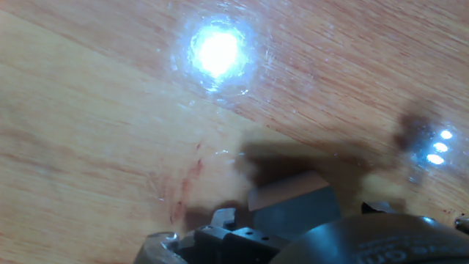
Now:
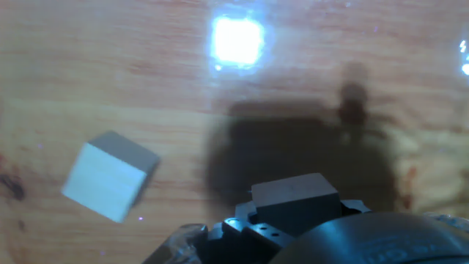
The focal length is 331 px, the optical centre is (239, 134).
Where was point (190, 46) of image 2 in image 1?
out of view
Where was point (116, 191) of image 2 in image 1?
out of view
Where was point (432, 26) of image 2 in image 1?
out of view
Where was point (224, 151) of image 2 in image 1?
out of view
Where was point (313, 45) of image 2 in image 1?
out of view
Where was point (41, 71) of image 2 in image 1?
out of view
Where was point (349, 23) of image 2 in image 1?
out of view
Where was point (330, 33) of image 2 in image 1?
out of view
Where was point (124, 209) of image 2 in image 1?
out of view
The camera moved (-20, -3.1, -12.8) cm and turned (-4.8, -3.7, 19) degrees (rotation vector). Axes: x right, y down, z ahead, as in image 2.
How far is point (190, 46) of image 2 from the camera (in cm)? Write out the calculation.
In image 1: out of view, so can't triangulate
Depth by eye ≈ 34.7 cm
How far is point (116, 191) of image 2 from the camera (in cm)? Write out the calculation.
In image 1: out of view, so can't triangulate
Depth by eye ≈ 31.4 cm
